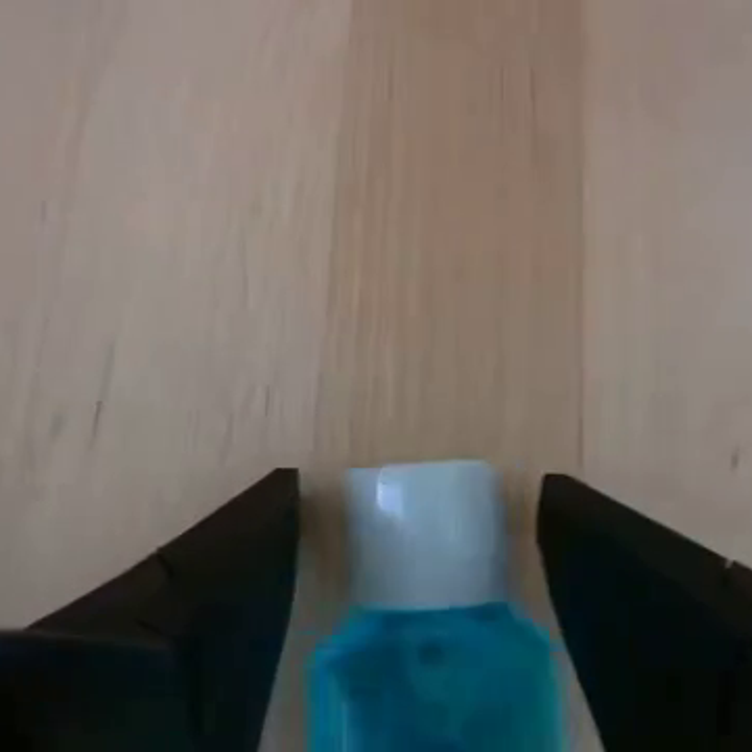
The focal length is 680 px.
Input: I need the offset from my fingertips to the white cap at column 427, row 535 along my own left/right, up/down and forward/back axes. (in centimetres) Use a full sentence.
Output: Seen from the gripper's frame, the fingertips reach the white cap at column 427, row 535 by moving 0.1 cm to the right, 0.1 cm down and 0.9 cm back.
